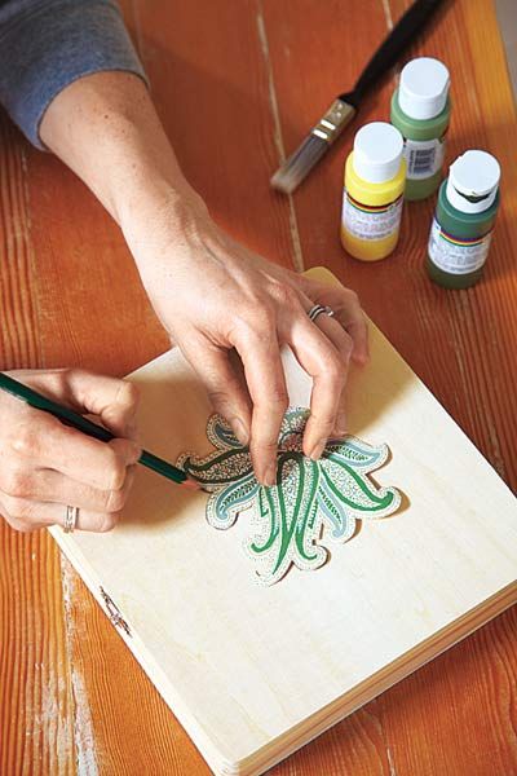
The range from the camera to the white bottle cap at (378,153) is 97.1 cm.
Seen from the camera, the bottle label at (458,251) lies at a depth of 100.0 cm.
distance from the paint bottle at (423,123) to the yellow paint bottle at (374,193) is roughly 6.4 cm
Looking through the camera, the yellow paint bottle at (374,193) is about 98.6 cm away.
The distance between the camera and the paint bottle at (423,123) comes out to 101.6 cm.
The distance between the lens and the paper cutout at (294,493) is 92.5 cm.
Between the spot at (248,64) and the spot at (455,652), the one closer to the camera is the spot at (455,652).
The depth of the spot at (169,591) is 89.4 cm.
